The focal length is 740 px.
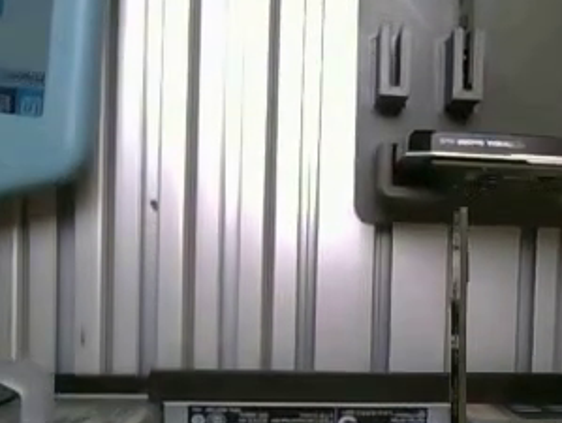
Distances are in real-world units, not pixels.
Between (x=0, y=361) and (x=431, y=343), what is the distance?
213mm

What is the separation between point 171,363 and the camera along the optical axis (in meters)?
0.38

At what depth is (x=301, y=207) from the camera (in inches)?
15.30

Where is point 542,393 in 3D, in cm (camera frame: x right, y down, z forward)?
(13.5, 9.4, 36.3)

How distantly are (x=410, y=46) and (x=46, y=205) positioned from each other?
0.20m

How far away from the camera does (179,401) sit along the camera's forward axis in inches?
14.45

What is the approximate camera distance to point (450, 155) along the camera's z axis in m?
0.31

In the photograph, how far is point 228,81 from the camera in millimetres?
395

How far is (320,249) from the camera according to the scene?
38.7 cm

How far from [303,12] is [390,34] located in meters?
0.05

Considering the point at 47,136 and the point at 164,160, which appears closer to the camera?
the point at 47,136

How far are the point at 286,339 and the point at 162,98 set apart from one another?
136mm

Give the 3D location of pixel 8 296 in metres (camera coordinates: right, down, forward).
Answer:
(-0.132, 0.043, 0.387)

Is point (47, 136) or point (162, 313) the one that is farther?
point (162, 313)

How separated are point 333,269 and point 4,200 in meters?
0.17

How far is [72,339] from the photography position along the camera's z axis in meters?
0.38

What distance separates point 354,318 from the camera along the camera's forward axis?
383 millimetres

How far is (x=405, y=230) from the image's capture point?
0.39 metres

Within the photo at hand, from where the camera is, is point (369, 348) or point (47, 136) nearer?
point (47, 136)

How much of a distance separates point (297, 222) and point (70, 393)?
0.14m

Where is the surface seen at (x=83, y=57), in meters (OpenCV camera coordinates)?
(-0.085, -0.067, 0.355)
